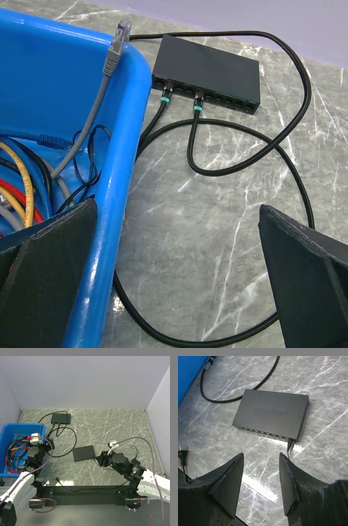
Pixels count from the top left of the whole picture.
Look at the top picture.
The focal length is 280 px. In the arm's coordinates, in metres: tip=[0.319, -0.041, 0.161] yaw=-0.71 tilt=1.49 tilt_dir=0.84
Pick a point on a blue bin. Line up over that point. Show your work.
Blue bin: at (120, 167)
Going straight down, the gripper lands at: (143, 280)
Gap right in the picture ≈ -0.033 m
Gap up in the picture ≈ 0.028 m
Picture right, in the arm's axes = (cos(yaw), sin(yaw)) = (cos(-0.71), sin(-0.71)) = (0.758, -0.652)
Picture up, in the arm's axes = (-sin(yaw), cos(yaw)) = (0.652, 0.758)
Move = gap right × picture right + gap up × picture up = -0.033 × (0.758, -0.652) + 0.028 × (0.652, 0.758) = (-0.007, 0.043) m
Target = tip + move = (0.319, -0.041) + (-0.007, 0.043) = (0.312, 0.002) m
Length of the move = √((-0.007)² + 0.043²) = 0.044 m
Already lined up (within 0.02 m)? 0.044 ≥ 0.02, so no
